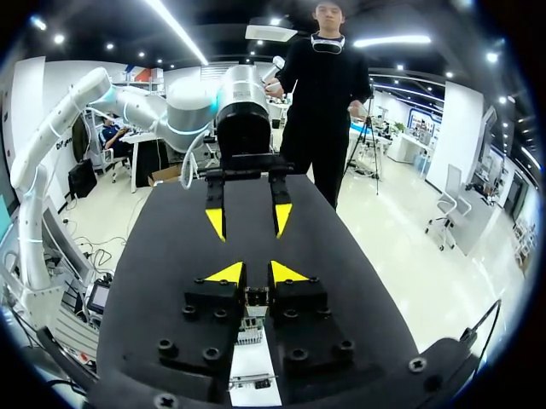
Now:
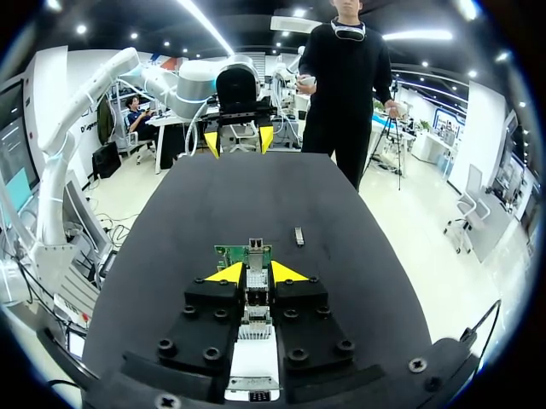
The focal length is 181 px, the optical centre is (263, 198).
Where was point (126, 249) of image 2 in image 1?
[114, 296]
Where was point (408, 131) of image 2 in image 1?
[384, 136]
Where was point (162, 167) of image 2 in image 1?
[138, 185]
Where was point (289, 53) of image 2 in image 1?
[263, 61]
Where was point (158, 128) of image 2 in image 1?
[132, 145]
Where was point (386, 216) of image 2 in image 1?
[367, 222]
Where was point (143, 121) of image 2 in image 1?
[118, 138]
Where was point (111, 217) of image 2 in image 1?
[91, 241]
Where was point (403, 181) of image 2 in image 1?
[380, 184]
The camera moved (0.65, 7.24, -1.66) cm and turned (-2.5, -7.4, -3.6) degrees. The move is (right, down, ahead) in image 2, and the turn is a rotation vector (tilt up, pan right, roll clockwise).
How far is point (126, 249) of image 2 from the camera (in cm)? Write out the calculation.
Same point in image 1: (114, 296)
Lens distortion: too large to triangulate
Estimated depth ≈ 33.9 cm
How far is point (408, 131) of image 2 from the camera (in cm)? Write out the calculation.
Same point in image 1: (384, 136)
Lens distortion: too large to triangulate
Estimated depth ≈ 199.0 cm
